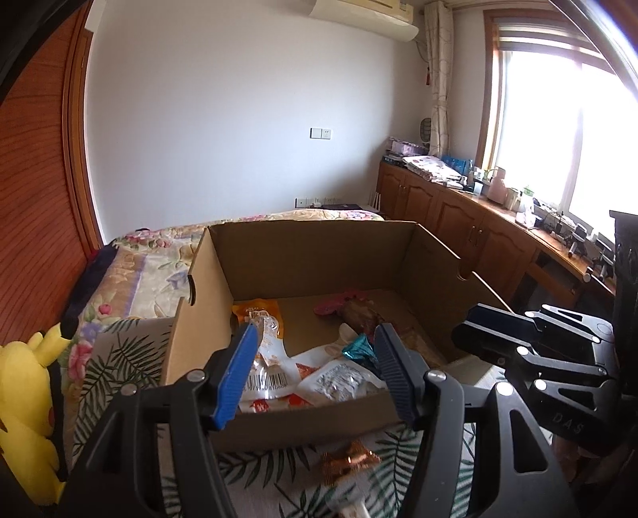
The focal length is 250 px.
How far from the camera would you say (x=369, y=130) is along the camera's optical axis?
1.825 meters

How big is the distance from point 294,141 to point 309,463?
75.78 inches

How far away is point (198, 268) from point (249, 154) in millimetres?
1713

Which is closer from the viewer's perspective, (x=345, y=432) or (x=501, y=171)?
(x=345, y=432)

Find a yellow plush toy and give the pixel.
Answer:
[28,399]

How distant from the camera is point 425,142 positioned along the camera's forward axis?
187.1 cm

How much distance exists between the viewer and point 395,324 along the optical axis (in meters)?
0.332

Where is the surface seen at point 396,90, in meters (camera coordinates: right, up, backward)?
(0.697, 1.519, -1.656)

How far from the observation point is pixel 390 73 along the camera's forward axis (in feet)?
5.101

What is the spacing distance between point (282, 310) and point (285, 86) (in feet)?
5.806

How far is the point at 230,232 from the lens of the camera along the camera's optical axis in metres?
0.290

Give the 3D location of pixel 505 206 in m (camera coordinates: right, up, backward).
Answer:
(1.215, 0.374, -1.198)

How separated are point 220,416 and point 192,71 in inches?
77.17

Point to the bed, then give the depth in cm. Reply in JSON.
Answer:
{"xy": [132, 255], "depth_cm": 78.4}

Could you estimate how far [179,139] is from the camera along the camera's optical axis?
140.7cm

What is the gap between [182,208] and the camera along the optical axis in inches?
67.03

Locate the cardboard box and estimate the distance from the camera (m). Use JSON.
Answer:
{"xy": [319, 255], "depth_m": 0.337}

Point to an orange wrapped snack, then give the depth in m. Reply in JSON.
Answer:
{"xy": [351, 462], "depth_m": 0.151}

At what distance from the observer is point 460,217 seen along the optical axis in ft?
4.278

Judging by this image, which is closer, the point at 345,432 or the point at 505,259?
the point at 345,432

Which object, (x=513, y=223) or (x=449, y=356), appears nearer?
(x=449, y=356)
